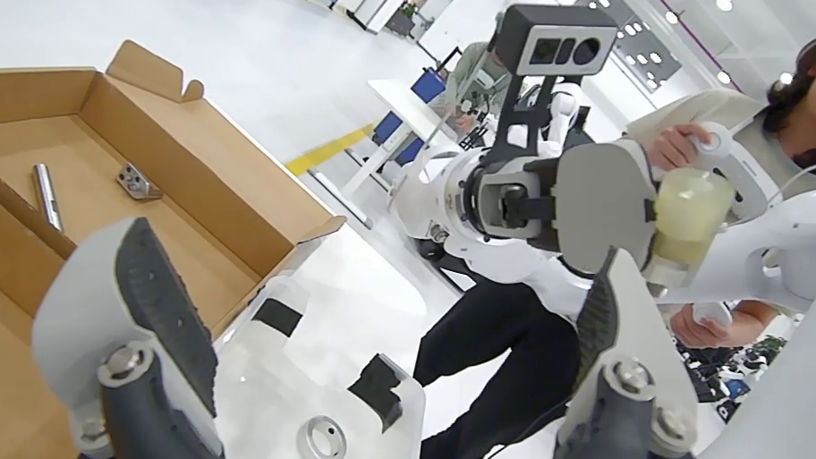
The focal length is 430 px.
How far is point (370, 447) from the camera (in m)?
0.463
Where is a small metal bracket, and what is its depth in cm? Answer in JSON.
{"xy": [135, 185], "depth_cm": 47.4}
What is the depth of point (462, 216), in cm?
32.5
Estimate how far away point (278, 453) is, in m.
0.388
